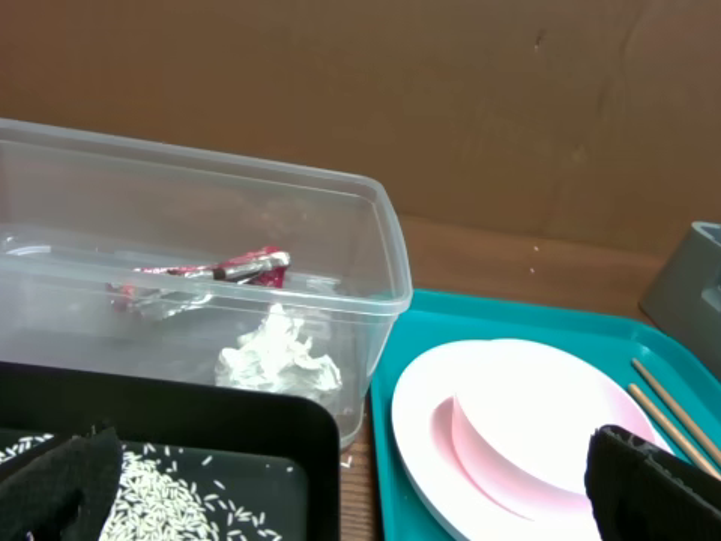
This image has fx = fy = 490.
(1) Is distance camera to the spot at pixel x=36, y=426 smaller than 600mm?
Solution: yep
(2) Tell me the distance from the viewpoint to the spot at pixel x=350, y=38. In millimeters, please.
Solution: about 525mm
(3) Does the spot at pixel x=505, y=480 lie farther from the camera than the spot at pixel x=496, y=42?
Solution: nope
(4) Which of the spot at pixel x=326, y=517 or the spot at pixel x=514, y=51 is the shorter distance from the camera?
Solution: the spot at pixel x=326, y=517
(5) How far does the spot at pixel x=132, y=511 lie from the point of view of this shot, in millimeters?
Solution: about 236mm
(6) Estimate, in the real 3D scene, the distance from the spot at pixel x=496, y=42 to the spot at pixel x=36, y=426. In millimeters, please.
Solution: about 539mm
